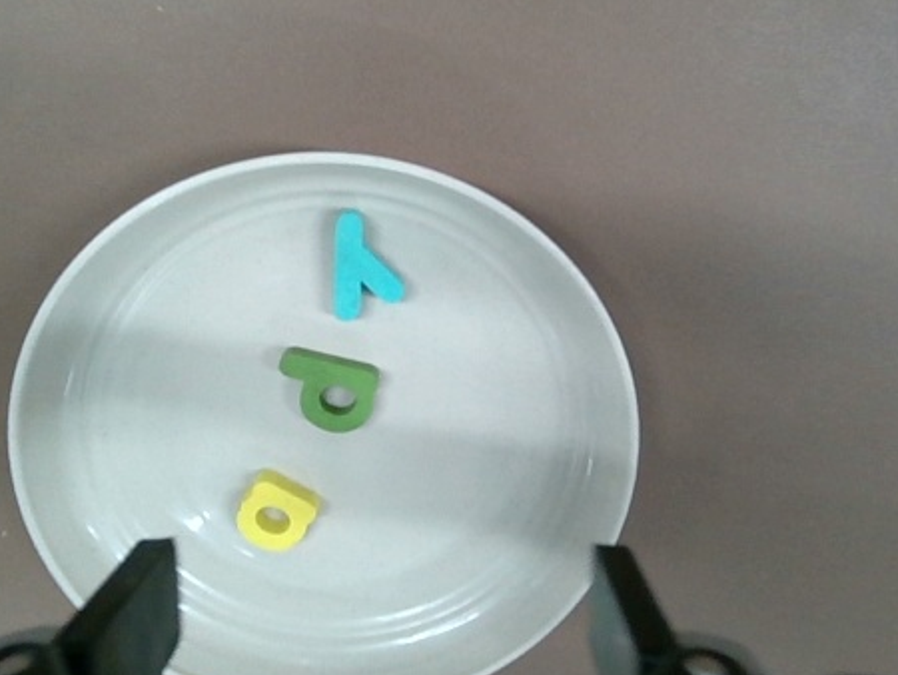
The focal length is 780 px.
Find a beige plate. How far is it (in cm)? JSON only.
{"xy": [120, 346], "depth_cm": 24.6}
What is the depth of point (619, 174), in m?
0.249
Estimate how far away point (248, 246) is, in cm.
24.1
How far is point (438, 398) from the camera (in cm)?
26.3
